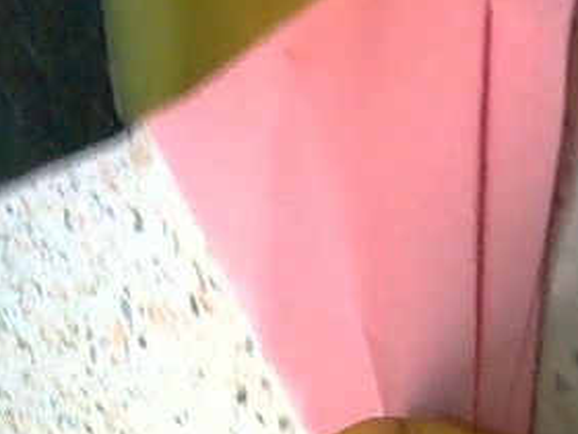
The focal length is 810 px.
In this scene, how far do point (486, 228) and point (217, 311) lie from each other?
5.4cm

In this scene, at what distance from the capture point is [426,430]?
0.285 feet

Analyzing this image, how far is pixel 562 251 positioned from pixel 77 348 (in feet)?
0.360

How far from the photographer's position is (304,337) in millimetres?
105

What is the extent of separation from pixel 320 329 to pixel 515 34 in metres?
0.046

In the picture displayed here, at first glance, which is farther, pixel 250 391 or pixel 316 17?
pixel 250 391

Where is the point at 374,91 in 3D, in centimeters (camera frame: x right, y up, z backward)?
(0.9, 1.3, -8.4)

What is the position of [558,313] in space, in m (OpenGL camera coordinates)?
(0.026, -0.009, -0.076)

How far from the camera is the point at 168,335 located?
0.437 feet

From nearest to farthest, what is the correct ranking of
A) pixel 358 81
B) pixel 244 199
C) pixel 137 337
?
1. pixel 358 81
2. pixel 244 199
3. pixel 137 337

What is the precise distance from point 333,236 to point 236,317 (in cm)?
2.9

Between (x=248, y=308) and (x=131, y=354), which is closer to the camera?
(x=248, y=308)

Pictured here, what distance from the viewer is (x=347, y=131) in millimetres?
88

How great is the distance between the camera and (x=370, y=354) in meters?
0.095

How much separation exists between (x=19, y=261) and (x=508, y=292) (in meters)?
0.120

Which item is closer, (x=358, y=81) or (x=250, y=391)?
(x=358, y=81)

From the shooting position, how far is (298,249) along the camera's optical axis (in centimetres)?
10.1

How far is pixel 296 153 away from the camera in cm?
9.7

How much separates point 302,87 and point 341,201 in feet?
0.046

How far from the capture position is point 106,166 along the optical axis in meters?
0.136

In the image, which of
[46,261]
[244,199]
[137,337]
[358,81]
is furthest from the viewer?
[46,261]

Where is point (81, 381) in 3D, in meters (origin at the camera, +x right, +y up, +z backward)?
(-0.039, -0.031, -0.162)

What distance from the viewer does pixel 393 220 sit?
0.086 meters
